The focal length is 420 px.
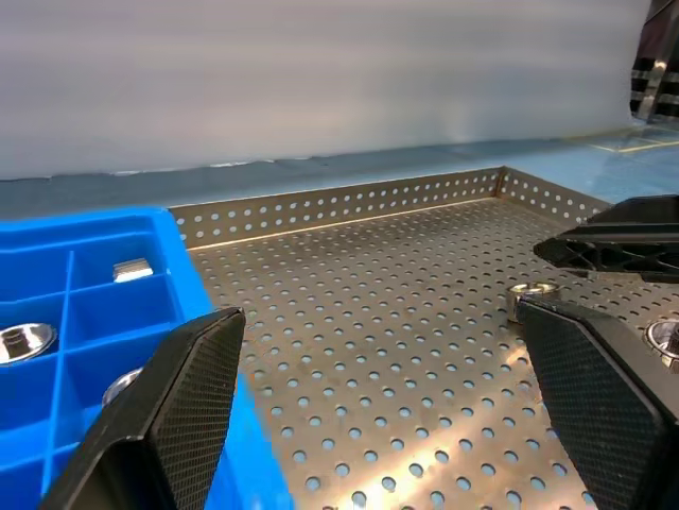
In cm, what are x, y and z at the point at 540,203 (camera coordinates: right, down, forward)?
(23.5, -6.4, 48.4)

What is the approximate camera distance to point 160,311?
0.812 feet

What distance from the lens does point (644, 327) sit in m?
0.30

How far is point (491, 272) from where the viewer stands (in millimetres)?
365

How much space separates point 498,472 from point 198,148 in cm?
50.7

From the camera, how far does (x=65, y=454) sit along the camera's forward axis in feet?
0.47

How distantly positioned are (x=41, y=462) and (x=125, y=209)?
187mm

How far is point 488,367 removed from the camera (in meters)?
0.26

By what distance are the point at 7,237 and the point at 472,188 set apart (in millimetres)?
457

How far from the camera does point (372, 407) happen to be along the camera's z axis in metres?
0.23

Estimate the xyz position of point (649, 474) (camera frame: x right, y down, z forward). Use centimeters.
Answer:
(4.5, 3.2, 6.0)

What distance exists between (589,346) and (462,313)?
0.789 feet

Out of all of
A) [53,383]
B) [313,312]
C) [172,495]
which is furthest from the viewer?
[313,312]

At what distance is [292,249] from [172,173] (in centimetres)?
23.5

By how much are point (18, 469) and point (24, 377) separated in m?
0.05

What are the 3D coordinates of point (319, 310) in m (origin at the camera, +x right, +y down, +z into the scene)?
(-0.014, 0.039, 0.305)

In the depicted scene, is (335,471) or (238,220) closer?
(335,471)

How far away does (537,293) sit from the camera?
0.931 feet

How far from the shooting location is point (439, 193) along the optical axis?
1.626 ft

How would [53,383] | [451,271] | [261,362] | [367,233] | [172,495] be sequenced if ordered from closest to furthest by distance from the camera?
1. [172,495]
2. [53,383]
3. [261,362]
4. [451,271]
5. [367,233]

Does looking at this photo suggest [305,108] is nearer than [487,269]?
No

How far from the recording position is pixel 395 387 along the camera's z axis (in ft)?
0.80
